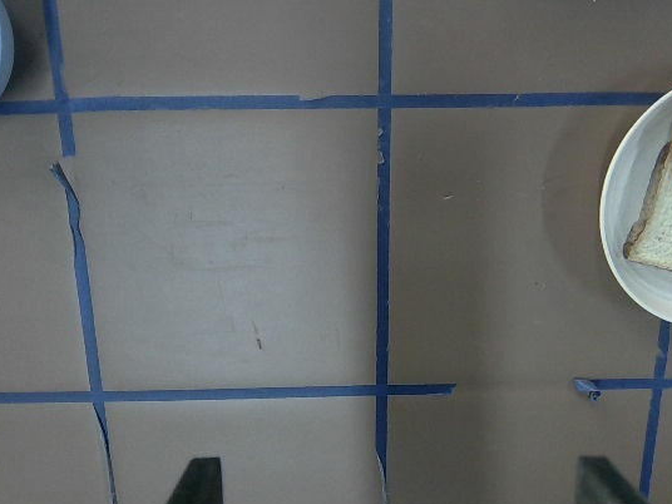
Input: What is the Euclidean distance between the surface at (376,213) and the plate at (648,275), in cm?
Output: Roughly 22.5 centimetres in a straight line.
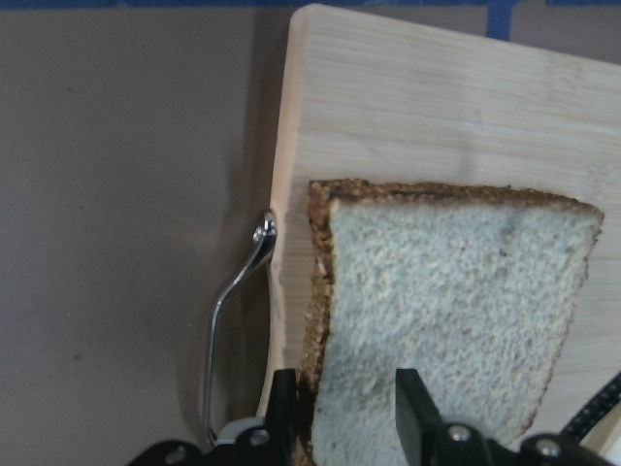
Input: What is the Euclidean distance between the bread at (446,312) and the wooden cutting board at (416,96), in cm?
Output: Roughly 7.1 centimetres in a straight line.
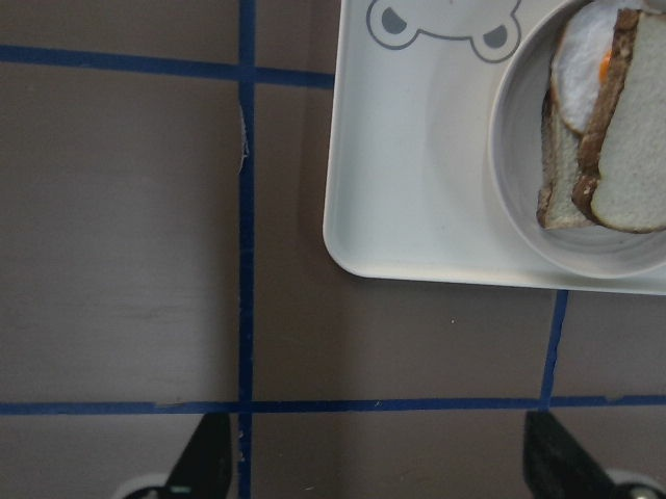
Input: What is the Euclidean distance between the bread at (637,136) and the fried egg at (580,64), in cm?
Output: Roughly 5.8 centimetres in a straight line.
